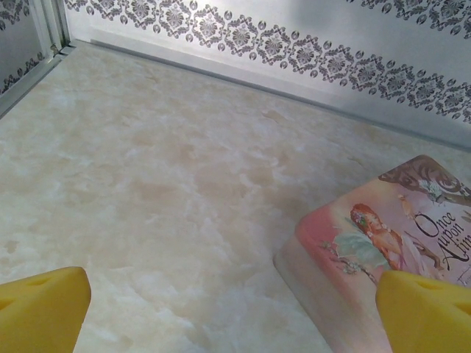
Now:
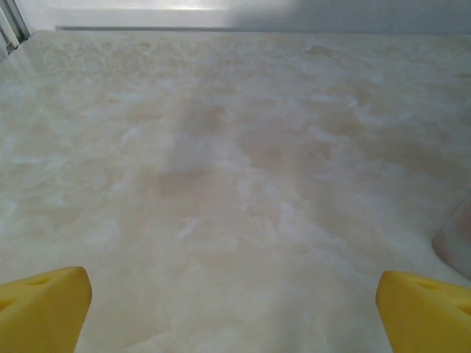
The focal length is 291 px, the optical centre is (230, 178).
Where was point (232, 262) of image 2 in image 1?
[170, 242]
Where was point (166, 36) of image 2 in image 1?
[171, 75]
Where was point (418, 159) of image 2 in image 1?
[293, 209]
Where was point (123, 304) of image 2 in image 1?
[112, 249]
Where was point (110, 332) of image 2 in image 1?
[104, 260]
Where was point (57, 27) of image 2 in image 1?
[92, 40]
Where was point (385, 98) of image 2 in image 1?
[297, 164]
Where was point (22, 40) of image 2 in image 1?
[64, 45]
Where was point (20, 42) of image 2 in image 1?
[63, 47]
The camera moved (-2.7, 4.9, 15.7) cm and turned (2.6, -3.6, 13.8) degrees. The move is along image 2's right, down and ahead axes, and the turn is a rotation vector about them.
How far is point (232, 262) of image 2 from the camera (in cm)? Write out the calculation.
In image 1: (170, 242)
Lens distortion: small
With the camera's turn undone = (170, 242) rotated by (-2.6, 3.6, -13.8) degrees = (207, 266)
Shift in x = 207 - 232 = -25 px
Pixels from centre = 207 - 230 = -23 px
Depth = (focal length × move right - pixels from centre × move ahead) / shift = (291 × (-2.7) - (-23) × 15.7) / (-25) = (-785.7 - (-361.1)) / (-25) = -424.6 / (-25) = 17.0 cm
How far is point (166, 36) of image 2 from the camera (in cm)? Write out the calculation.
In image 1: (171, 75)
Lens distortion: small
With the camera's turn undone = (171, 75) rotated by (-2.6, 3.6, -13.8) degrees = (170, 105)
Shift in y = 105 - 36 = 69 px
Pixels from centre = 105 - 178 = -73 px
Depth = (focal length × move down - pixels from centre × move ahead) / shift = (291 × 4.9 - (-73) × 15.7) / 69 = (1425.9 - (-1146.1)) / 69 = 2572 / 69 = 37.3 cm
